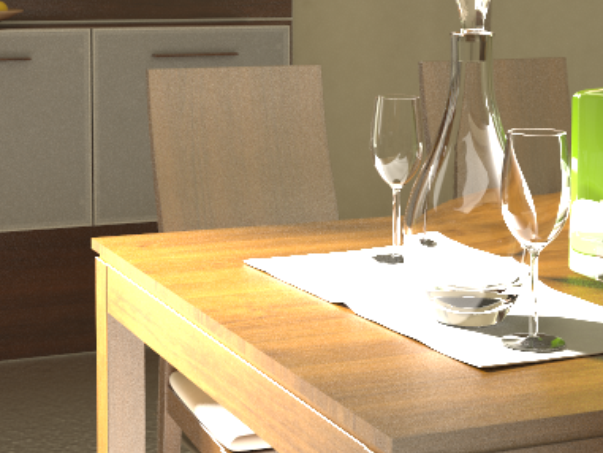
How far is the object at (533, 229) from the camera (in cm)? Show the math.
Endpoints: (535, 127), (535, 352)
True span ~ 24.4 cm
Span in pixels = 352 - 127 = 225 px
Focal length ~ 1400 px
Depth = focal length * true span / span in pixels = 1400 * 24.4 / 225 = 151.8 cm
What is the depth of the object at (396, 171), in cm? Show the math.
Endpoints: (397, 96), (397, 264)
True span ~ 23.6 cm
Span in pixels = 264 - 96 = 168 px
Depth = focal length * true span / span in pixels = 1400 * 23.6 / 168 = 196.7 cm
